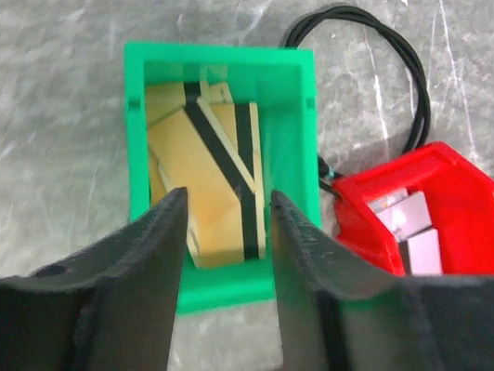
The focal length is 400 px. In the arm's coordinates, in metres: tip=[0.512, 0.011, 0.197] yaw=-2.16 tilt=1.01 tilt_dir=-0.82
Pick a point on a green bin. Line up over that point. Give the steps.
Green bin: pixel (266, 73)
Spot straight below the gripper: (163, 188)
Gap right in the picture ≈ 0.057 m
Gap up in the picture ≈ 0.077 m
Picture right, in the arm's axes = (cos(yaw), sin(yaw)) = (cos(-2.16), sin(-2.16)) = (-0.556, -0.831)
Picture up, in the arm's axes = (-sin(yaw), cos(yaw)) = (0.831, -0.556)
Move = gap right × picture right + gap up × picture up = 0.057 × (-0.556, -0.831) + 0.077 × (0.831, -0.556) = (0.032, -0.090) m
New position = tip + move = (0.512, 0.011) + (0.032, -0.090) = (0.544, -0.079) m
Length of the move = √(0.032² + (-0.090)²) = 0.096 m
Lined up to begin with (within 0.02 m)? 0.096 ≥ 0.02, so no
